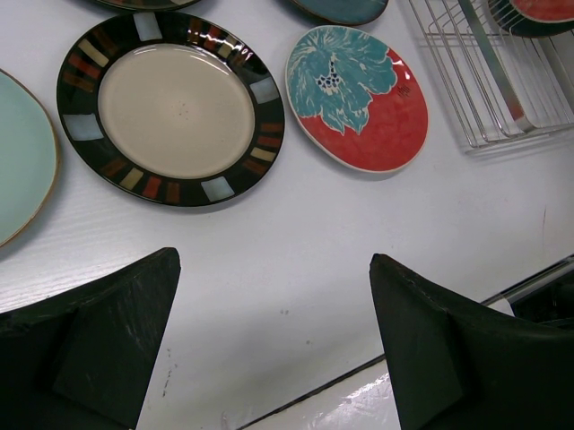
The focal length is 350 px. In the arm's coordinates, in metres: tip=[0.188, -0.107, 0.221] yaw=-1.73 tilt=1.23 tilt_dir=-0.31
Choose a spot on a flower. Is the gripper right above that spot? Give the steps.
Flower: pixel (339, 66)
Going straight down, the gripper lands at: (197, 298)
Gap right in the picture ≈ 0.158 m
Gap up in the picture ≈ 0.310 m
Picture right, in the arm's axes = (cos(yaw), sin(yaw)) = (cos(-1.73), sin(-1.73)) = (-0.159, -0.987)
Picture up, in the arm's axes = (-sin(yaw), cos(yaw)) = (0.987, -0.159)
Move = gap right * picture right + gap up * picture up = 0.158 * (-0.159, -0.987) + 0.310 * (0.987, -0.159) = (0.281, -0.205) m
Target = tip + move = (0.188, -0.107) + (0.281, -0.205) = (0.469, -0.312) m
Distance to move = sqrt(0.281^2 + (-0.205)^2) = 0.348 m
Lined up (within 0.02 m)? 0.348 >= 0.02, so no
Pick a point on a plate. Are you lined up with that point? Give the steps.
Plate: pixel (170, 107)
Going straight down, the gripper lands at: (197, 298)
Gap right in the picture ≈ -0.046 m
Gap up in the picture ≈ 0.194 m
Picture right, in the arm's axes = (cos(yaw), sin(yaw)) = (cos(-1.73), sin(-1.73)) = (-0.159, -0.987)
Picture up, in the arm's axes = (-sin(yaw), cos(yaw)) = (0.987, -0.159)
Move = gap right * picture right + gap up * picture up = -0.046 * (-0.159, -0.987) + 0.194 * (0.987, -0.159) = (0.199, 0.015) m
Target = tip + move = (0.188, -0.107) + (0.199, 0.015) = (0.387, -0.092) m
Distance to move = sqrt(0.199^2 + 0.015^2) = 0.200 m
Lined up (within 0.02 m)? 0.200 >= 0.02, so no
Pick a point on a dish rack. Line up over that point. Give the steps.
Dish rack: pixel (508, 85)
Going straight down, the gripper lands at: (197, 298)
Gap right in the picture ≈ 0.346 m
Gap up in the picture ≈ 0.267 m
Picture right, in the arm's axes = (cos(yaw), sin(yaw)) = (cos(-1.73), sin(-1.73)) = (-0.159, -0.987)
Picture up, in the arm's axes = (-sin(yaw), cos(yaw)) = (0.987, -0.159)
Move = gap right * picture right + gap up * picture up = 0.346 * (-0.159, -0.987) + 0.267 * (0.987, -0.159) = (0.209, -0.384) m
Target = tip + move = (0.188, -0.107) + (0.209, -0.384) = (0.397, -0.491) m
Distance to move = sqrt(0.209^2 + (-0.384)^2) = 0.437 m
Lined up before moving (within 0.02 m)? 0.437 >= 0.02, so no
